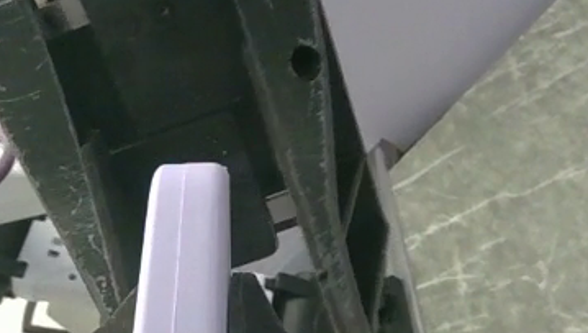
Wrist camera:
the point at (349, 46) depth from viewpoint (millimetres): 753
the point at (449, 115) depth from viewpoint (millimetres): 754
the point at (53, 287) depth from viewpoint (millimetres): 520
